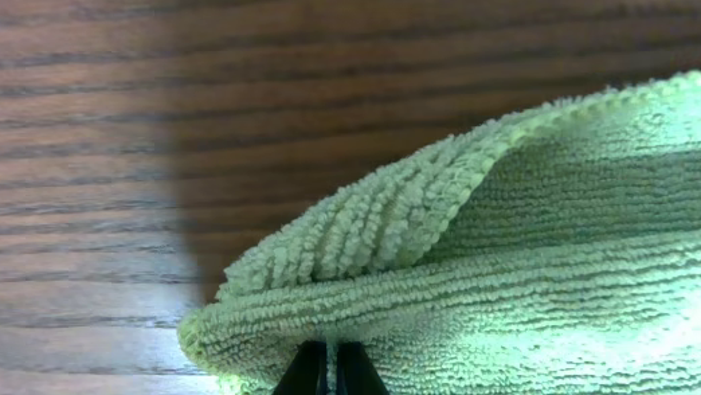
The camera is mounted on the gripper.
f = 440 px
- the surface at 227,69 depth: 7.6 cm
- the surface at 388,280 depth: 7.5 cm
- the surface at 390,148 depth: 8.1 cm
